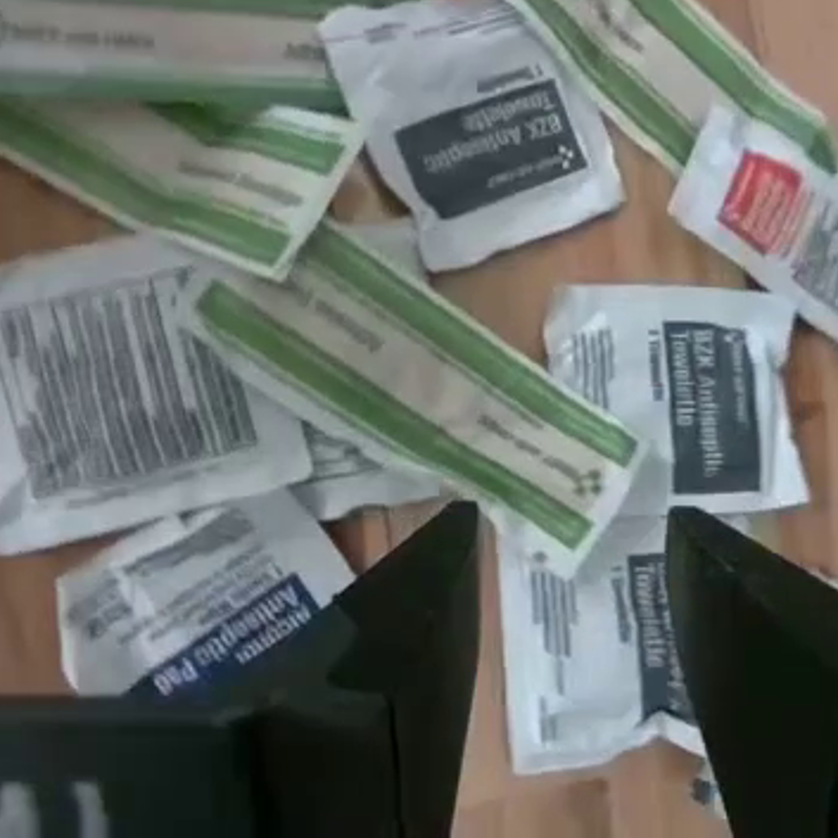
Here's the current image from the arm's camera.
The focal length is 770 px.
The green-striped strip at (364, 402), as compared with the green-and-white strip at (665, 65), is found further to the left in the image.
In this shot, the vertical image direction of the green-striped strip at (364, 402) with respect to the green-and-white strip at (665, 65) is down.
